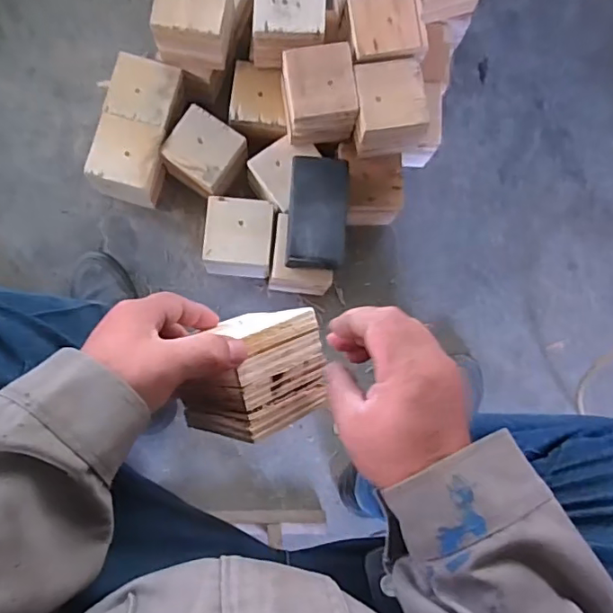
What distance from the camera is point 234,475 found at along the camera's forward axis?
0.773m

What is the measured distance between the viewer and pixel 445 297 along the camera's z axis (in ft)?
2.779

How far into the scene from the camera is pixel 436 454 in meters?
0.320

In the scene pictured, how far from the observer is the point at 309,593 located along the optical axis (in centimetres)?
24.2

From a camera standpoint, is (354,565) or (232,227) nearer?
(354,565)

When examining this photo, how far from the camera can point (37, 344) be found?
18.66 inches

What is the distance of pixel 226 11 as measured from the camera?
0.755 meters

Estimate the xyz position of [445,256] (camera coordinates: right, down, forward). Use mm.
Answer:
(209, -72, 858)

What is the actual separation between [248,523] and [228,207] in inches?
17.48

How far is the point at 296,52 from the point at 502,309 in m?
0.470

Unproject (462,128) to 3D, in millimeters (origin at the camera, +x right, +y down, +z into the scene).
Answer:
(236, -269, 886)

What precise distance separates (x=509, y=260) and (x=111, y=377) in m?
0.708

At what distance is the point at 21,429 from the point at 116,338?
0.274 ft

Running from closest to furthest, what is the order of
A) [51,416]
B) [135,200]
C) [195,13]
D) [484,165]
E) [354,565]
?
[51,416] → [354,565] → [195,13] → [135,200] → [484,165]

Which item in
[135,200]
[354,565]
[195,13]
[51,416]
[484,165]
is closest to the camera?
[51,416]

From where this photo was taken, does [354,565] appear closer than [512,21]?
Yes

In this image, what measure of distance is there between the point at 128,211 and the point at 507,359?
62.0 centimetres

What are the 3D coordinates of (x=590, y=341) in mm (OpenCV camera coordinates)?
(412, 55, 828)

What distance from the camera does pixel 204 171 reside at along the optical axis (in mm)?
769

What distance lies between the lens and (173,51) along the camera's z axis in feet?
2.474

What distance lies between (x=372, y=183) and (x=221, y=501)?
51.0cm

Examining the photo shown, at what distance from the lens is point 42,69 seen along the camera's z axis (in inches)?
34.52
